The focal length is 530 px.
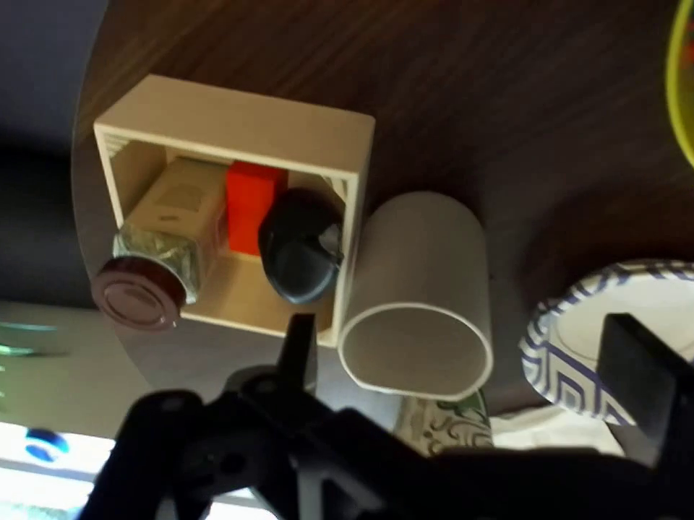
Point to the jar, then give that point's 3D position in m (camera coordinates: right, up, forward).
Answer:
[164, 249], at (-0.092, 0.005, 0.271)

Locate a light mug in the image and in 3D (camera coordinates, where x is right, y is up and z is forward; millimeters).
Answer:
(419, 267), at (36, -4, 260)

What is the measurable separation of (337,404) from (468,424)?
0.556 ft

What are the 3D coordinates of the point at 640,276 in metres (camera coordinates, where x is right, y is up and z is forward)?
(0.160, -0.009, 0.284)

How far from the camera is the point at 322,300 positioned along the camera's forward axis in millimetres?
337

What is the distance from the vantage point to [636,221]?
314 mm

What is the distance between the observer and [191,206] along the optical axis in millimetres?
293

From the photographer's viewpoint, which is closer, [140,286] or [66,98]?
[140,286]

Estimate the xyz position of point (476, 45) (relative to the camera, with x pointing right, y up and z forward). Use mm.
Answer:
(65, 108, 265)

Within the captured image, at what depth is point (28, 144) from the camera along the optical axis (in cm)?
105.2

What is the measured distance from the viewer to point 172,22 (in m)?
0.28

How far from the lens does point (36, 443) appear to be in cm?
105.2

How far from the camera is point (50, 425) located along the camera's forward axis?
1014mm

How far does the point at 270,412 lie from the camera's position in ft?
0.35

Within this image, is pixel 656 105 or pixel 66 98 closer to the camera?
pixel 656 105

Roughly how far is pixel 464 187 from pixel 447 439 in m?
0.16

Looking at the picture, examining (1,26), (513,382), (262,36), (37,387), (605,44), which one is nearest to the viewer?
(605,44)

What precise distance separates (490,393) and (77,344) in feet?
3.17

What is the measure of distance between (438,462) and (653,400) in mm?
76
